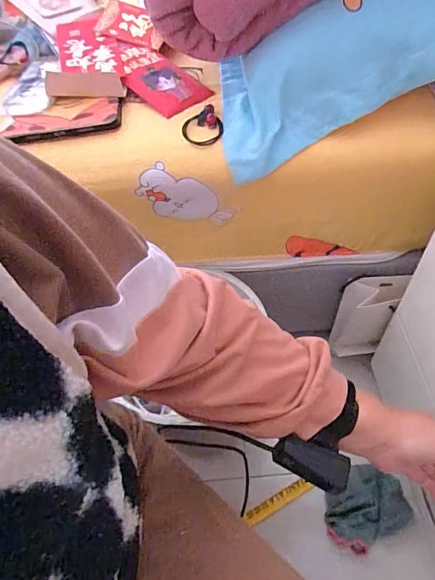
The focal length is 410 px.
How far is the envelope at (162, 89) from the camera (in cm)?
58.4
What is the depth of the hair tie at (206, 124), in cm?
53.3
